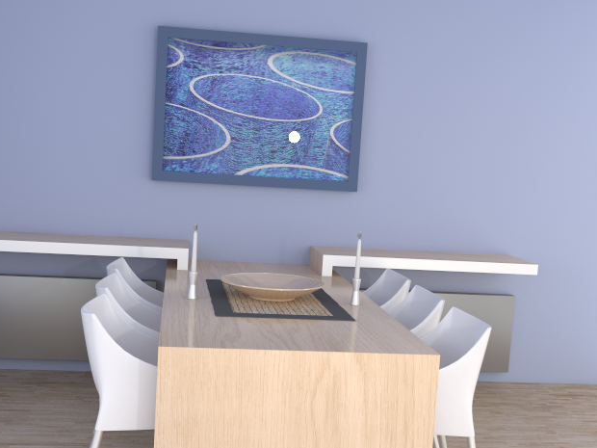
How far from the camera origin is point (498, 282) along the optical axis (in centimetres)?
553

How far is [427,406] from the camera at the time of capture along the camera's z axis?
3068mm

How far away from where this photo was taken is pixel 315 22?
5222mm

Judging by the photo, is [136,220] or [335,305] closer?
[335,305]

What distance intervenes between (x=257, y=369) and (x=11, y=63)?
9.58 ft

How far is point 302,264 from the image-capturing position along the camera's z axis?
5342 mm

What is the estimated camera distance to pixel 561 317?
5.61 m

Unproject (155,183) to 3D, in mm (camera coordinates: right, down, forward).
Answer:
(-865, -244, 5173)

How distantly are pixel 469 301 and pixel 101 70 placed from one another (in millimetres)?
2673

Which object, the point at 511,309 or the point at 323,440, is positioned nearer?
the point at 323,440

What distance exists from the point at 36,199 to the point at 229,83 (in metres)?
1.34

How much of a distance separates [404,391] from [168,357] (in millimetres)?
854

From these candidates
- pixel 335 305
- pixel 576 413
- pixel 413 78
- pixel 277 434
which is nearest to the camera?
pixel 277 434

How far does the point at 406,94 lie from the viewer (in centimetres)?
534

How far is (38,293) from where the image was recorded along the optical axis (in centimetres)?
506

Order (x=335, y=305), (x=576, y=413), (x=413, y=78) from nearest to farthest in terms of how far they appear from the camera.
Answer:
(x=335, y=305) < (x=576, y=413) < (x=413, y=78)

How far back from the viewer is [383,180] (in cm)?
536

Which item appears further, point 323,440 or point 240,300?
point 240,300

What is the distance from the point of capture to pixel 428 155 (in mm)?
5390

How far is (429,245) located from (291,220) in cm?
91

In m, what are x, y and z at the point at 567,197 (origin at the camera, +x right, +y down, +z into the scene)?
(1.74, -0.17, 5.54)

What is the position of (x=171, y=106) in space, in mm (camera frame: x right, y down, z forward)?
(-749, -694, 5078)

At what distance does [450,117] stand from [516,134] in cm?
45
